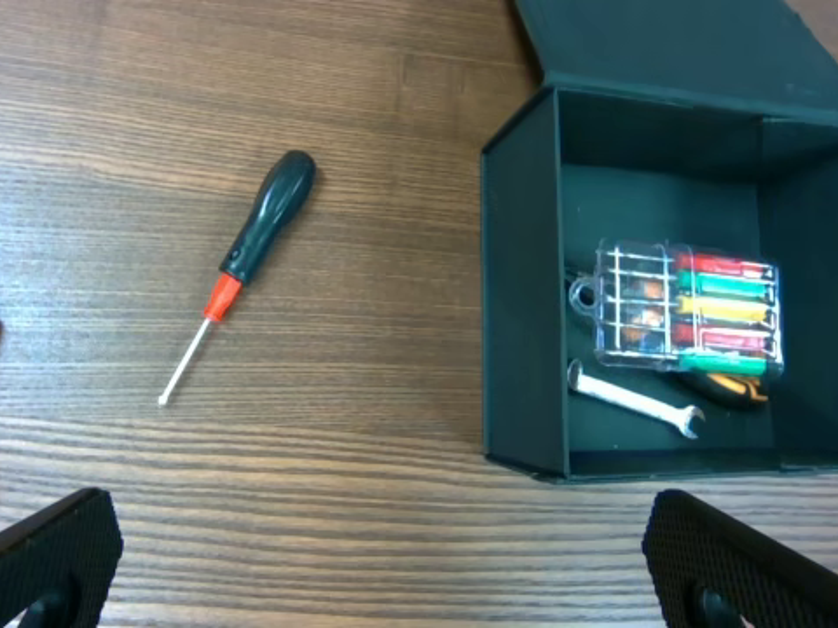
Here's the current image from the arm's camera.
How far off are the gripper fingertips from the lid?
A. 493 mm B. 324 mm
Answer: B
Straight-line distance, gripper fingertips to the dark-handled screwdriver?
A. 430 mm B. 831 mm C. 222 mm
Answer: C
